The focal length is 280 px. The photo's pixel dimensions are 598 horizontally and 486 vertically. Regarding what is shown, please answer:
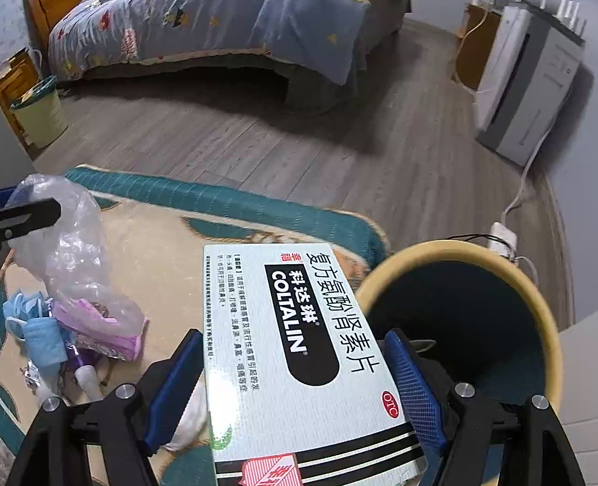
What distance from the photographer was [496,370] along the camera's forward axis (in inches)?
10.78

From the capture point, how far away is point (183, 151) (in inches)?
29.21

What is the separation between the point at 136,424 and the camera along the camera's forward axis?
0.056 metres

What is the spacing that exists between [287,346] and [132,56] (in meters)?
1.322

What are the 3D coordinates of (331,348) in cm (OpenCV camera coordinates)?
(1.3, 4.1, 10.5)

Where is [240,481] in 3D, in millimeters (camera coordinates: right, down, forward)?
(-17, 69, 60)

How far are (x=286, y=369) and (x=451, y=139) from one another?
1.001m

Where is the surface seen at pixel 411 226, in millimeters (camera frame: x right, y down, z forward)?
(254, -41, 609)

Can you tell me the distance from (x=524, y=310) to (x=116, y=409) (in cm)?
35.1

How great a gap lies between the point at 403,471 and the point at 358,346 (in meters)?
0.054

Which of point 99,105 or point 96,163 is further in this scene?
point 99,105

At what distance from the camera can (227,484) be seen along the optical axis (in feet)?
0.190

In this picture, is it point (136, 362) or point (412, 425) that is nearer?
point (412, 425)

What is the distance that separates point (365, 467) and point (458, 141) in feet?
3.377

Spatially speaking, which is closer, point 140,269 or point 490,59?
point 140,269

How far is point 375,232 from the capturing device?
0.312 m

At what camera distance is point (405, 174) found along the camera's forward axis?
0.708 metres

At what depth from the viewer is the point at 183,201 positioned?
1.003 ft

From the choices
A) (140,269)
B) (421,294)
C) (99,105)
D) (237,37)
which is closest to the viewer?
(140,269)

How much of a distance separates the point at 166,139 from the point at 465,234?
0.878 meters

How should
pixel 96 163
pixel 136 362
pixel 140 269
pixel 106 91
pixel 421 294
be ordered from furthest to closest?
pixel 106 91 → pixel 96 163 → pixel 421 294 → pixel 140 269 → pixel 136 362

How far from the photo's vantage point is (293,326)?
110mm

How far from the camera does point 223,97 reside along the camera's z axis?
0.913 meters
